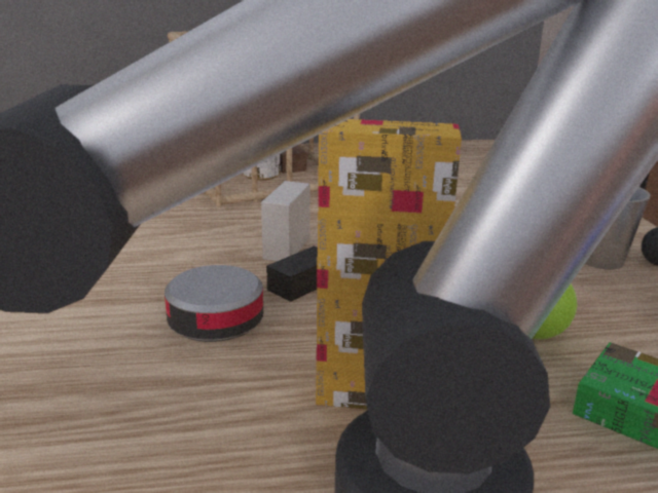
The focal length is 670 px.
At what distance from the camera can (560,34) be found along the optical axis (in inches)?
11.60

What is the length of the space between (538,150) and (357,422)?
0.209 m

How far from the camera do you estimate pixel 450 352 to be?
30.6 centimetres

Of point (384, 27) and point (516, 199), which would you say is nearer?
point (384, 27)

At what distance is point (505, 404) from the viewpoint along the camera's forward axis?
12.47 inches

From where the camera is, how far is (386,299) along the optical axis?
35.3 centimetres

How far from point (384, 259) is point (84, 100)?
21.0 centimetres

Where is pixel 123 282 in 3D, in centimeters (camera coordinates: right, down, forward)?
(-20.2, 3.6, 65.5)

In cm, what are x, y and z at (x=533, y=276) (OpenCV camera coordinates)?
(9.3, 1.4, 30.4)

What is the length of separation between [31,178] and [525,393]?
0.791 ft

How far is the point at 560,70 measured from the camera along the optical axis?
0.937 feet

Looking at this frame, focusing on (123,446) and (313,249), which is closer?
(123,446)

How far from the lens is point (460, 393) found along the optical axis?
315mm

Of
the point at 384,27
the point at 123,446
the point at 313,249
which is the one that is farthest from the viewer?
the point at 313,249

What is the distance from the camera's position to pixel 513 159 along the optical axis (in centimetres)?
29.9

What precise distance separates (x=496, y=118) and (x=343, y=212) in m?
0.820

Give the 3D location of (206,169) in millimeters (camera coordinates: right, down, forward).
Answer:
(-55, -34, 297)

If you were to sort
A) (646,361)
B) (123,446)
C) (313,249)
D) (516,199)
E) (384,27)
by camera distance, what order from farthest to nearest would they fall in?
(313,249)
(646,361)
(123,446)
(516,199)
(384,27)

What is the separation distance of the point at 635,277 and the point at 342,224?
40.6cm

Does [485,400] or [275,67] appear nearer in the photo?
[275,67]

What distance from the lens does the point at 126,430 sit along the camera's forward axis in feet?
1.496

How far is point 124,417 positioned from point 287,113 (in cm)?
28.7

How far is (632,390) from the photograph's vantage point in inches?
18.12
